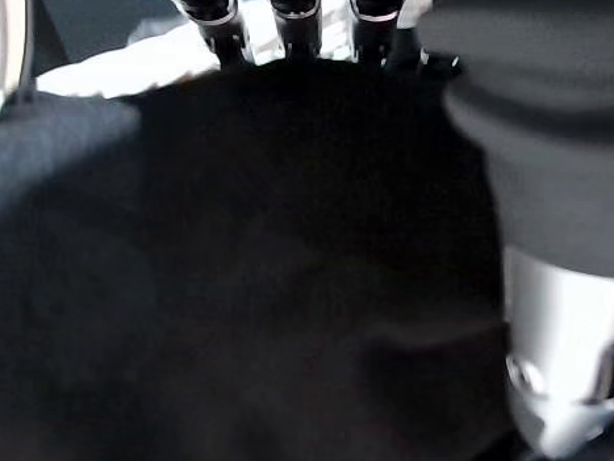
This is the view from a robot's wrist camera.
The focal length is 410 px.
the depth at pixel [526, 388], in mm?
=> The camera is 84mm from pixel [526, 388].
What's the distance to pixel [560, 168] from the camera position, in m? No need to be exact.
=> Around 0.06m.
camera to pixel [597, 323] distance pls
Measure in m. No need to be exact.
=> It's 0.07m away.
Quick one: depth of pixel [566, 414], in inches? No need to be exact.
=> 3in.
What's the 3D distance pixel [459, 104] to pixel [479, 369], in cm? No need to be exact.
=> It comes to 7cm.
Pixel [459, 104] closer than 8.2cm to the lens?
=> yes
